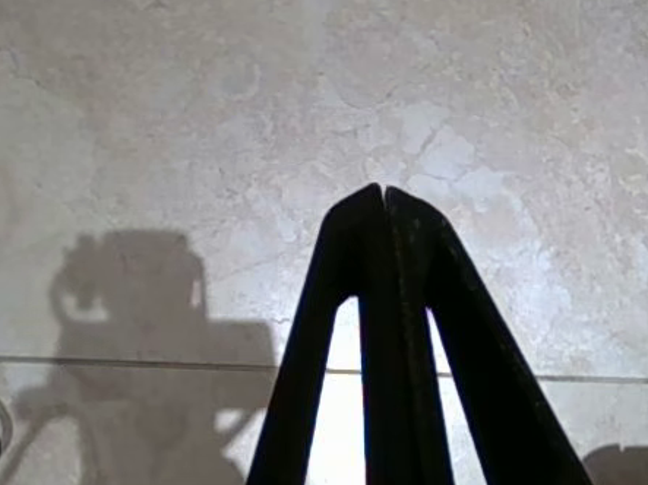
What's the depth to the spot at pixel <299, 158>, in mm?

The camera is 628 mm from the spot at pixel <299, 158>.

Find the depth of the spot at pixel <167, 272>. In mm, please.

Depth: 613 mm.

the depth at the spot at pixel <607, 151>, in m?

Around 0.645 m.

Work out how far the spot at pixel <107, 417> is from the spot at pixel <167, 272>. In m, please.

About 0.099 m, straight-line.

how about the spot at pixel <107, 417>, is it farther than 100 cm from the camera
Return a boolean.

false

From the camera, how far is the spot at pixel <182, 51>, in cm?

Somewhere near 63.1 cm.

